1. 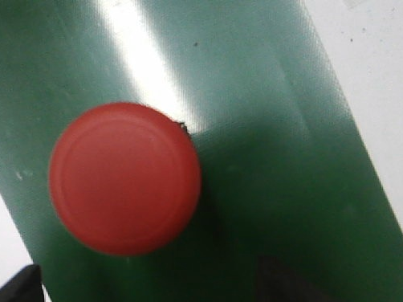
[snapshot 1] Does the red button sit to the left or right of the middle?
left
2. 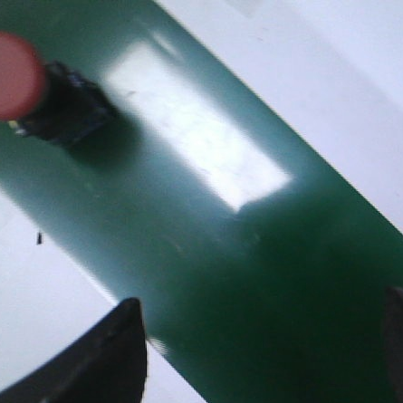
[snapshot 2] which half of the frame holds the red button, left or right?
left
